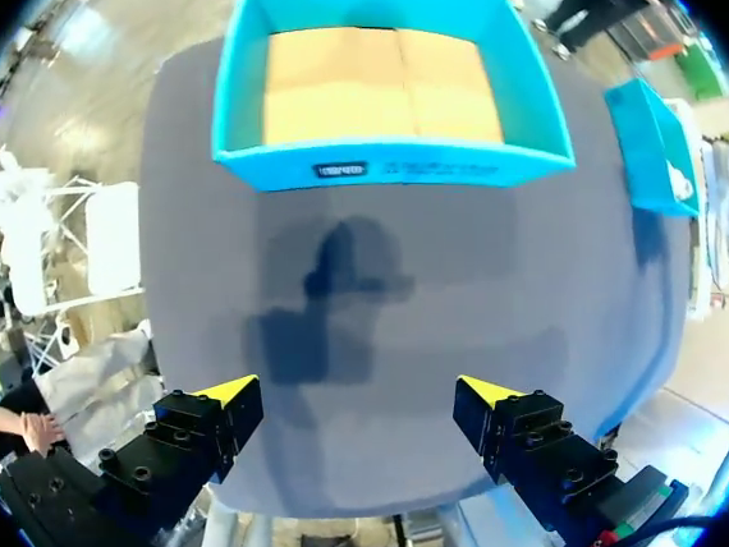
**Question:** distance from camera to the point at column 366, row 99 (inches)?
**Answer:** 12.8 in

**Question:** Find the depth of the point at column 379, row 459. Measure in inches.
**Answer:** 15.2 in

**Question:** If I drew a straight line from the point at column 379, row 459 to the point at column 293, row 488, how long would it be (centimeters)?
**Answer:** 18.6 cm

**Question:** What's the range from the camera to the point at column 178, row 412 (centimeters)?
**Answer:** 5.9 cm

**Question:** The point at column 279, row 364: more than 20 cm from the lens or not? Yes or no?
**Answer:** Yes

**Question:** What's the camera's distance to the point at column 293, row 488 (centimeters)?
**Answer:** 38.3 cm

